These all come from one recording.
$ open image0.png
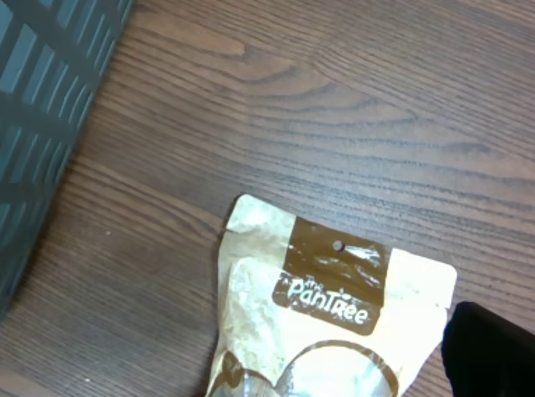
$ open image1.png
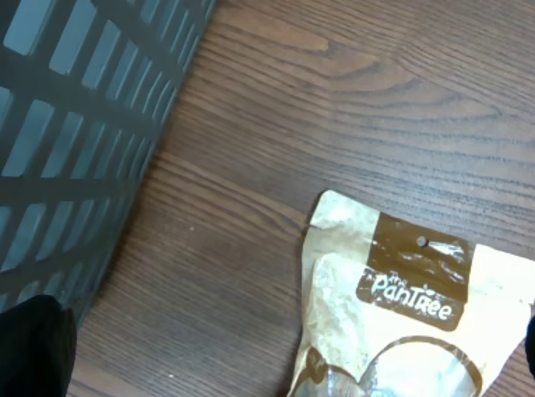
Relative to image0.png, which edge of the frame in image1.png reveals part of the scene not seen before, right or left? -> Left
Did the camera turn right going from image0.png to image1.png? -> No
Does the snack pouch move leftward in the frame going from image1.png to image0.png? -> Yes
